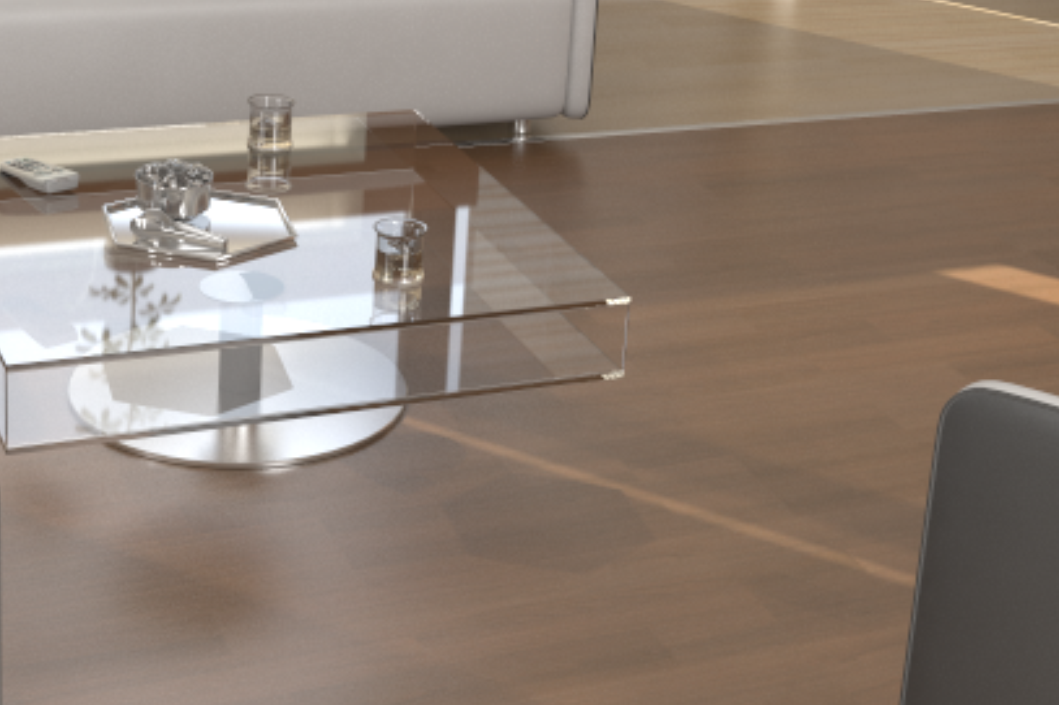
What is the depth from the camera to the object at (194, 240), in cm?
351.1
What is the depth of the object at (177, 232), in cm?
344.3
